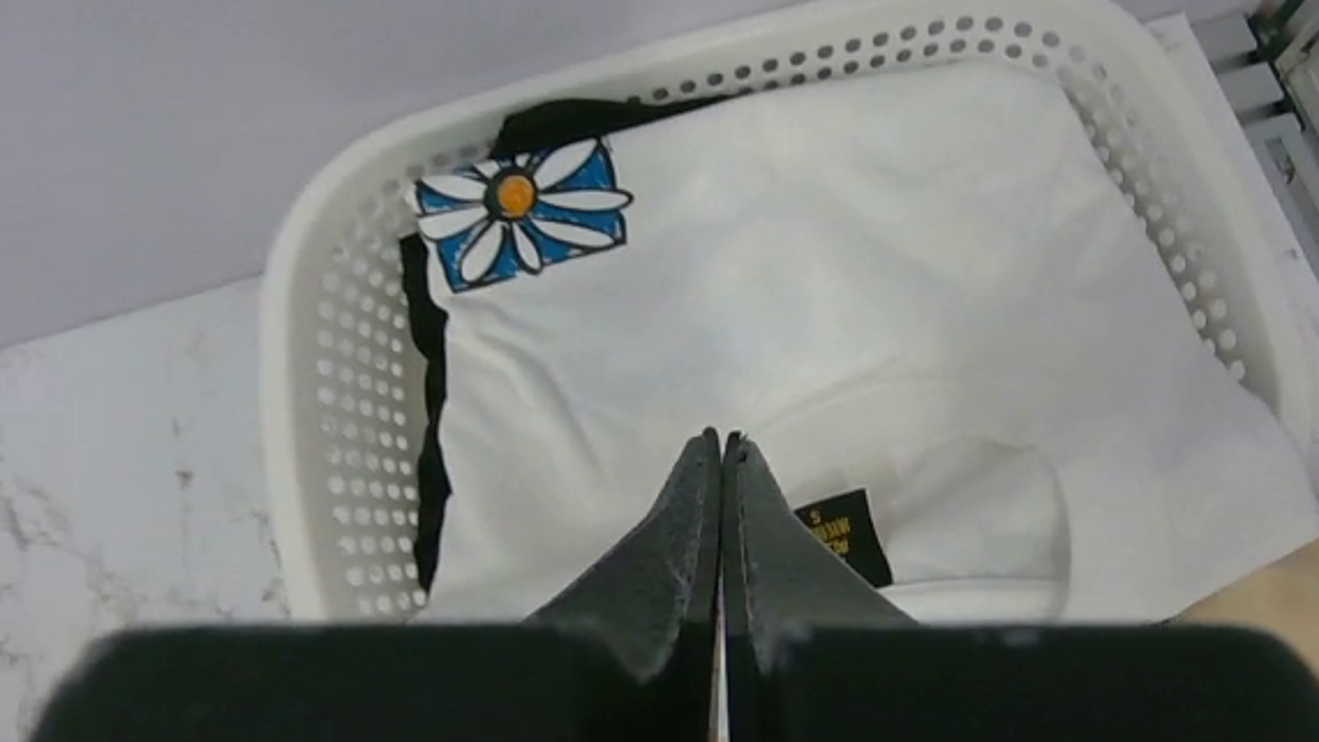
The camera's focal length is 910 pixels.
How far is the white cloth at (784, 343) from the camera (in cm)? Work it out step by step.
Real size ≈ 28.0 cm
Edges: (446, 343), (1200, 343)
Size in the image = 1200 - 446 = 754 px
Depth = focal length × real size / size in the image = 910 × 28.0 / 754 = 33.8 cm
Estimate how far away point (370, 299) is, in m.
0.367
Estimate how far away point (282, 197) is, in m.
0.385
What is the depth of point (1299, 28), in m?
0.445
